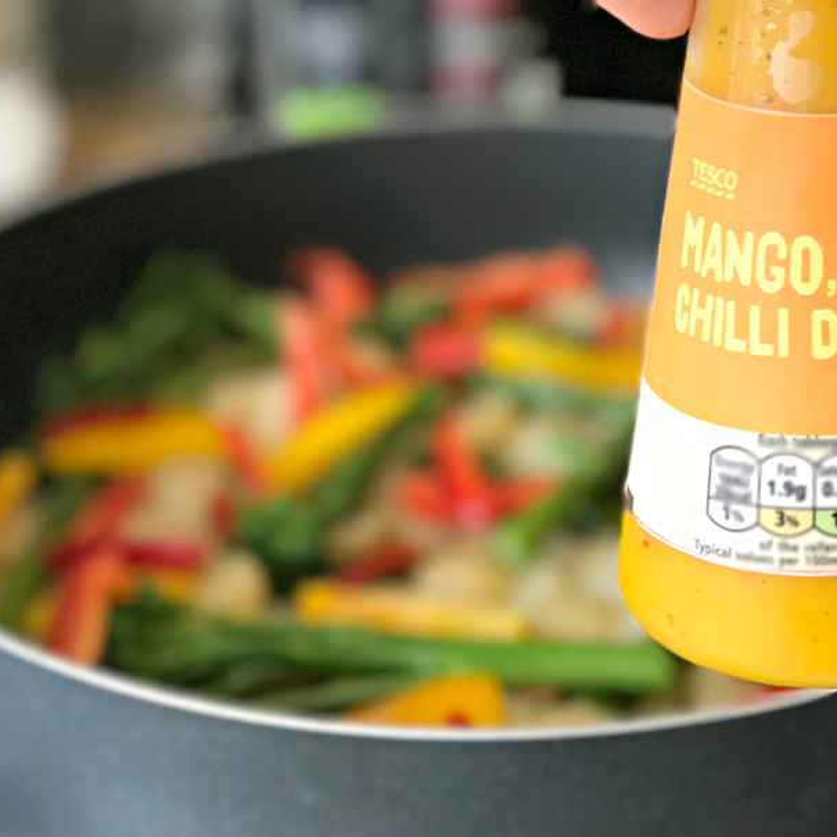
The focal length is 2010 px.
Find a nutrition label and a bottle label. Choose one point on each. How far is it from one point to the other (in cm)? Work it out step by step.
Nutrition label: at (814, 489), depth ≈ 30.1 cm
Bottle label: at (819, 340), depth ≈ 29.8 cm
Difference in the image plane ≈ 2.2 cm
Depth difference = 30.1 - 29.8 = 0.3 cm
Straight-line distance = √(difference in the image plane² + depth difference²) = √(2.2² + 0.3²) = 2.2 cm
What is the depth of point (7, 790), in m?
0.403
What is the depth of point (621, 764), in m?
0.369
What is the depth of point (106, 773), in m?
0.387
